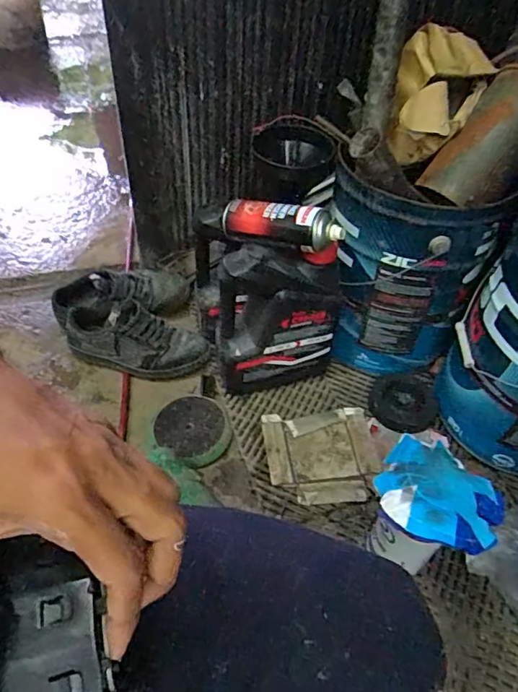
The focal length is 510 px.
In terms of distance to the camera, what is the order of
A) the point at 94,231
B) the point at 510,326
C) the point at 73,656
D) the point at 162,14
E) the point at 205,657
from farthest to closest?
the point at 94,231
the point at 162,14
the point at 510,326
the point at 205,657
the point at 73,656

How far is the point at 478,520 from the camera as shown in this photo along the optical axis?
0.571 metres

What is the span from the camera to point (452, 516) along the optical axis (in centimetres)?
55.2

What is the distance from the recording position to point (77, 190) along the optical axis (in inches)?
56.04

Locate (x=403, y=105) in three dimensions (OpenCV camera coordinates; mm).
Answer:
(217, -360, 765)

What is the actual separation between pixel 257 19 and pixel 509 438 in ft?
2.639

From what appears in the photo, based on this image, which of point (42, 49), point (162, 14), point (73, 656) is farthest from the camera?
point (42, 49)

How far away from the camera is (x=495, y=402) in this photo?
0.785 meters

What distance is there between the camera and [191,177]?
3.361ft

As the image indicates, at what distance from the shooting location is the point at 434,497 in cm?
57.7

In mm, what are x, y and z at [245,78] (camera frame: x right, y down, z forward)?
(-24, -484, 925)

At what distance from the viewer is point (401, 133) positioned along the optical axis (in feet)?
2.603

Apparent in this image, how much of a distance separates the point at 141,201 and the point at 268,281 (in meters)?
0.453

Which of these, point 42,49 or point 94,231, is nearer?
point 94,231

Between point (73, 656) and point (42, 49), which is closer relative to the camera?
point (73, 656)

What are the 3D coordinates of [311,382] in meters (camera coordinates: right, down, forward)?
(0.099, 0.069, 0.963)

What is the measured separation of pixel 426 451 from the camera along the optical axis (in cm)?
63.7

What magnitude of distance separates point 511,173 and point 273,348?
0.438 meters

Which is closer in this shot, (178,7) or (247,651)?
(247,651)

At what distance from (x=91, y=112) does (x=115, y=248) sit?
0.838 m

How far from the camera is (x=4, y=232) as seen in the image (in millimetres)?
1286

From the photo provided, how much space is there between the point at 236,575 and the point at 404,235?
54.4cm

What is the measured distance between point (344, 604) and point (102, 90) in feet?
7.110
